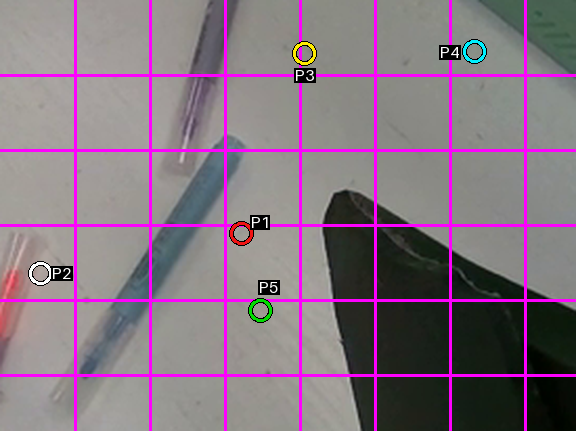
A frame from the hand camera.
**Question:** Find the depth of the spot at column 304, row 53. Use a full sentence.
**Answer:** From where the picture was taken, the spot at column 304, row 53 is about 341 millimetres away.

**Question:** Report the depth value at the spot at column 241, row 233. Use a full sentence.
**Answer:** The distance between the lens and the spot at column 241, row 233 is 319 millimetres.

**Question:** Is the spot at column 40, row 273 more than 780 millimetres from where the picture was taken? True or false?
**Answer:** false

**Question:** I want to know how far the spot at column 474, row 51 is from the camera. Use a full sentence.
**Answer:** The depth of the spot at column 474, row 51 is 342 millimetres.

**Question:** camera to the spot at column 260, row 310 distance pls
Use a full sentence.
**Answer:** The z-distance from the camera to the spot at column 260, row 310 is 311 millimetres.

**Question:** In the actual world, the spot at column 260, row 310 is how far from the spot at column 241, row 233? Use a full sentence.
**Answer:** Measured point to point, the spot at column 260, row 310 and the spot at column 241, row 233 are 30 millimetres apart.

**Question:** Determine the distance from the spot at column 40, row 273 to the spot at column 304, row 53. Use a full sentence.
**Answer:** The distance from the spot at column 40, row 273 to the spot at column 304, row 53 is 139 millimetres.

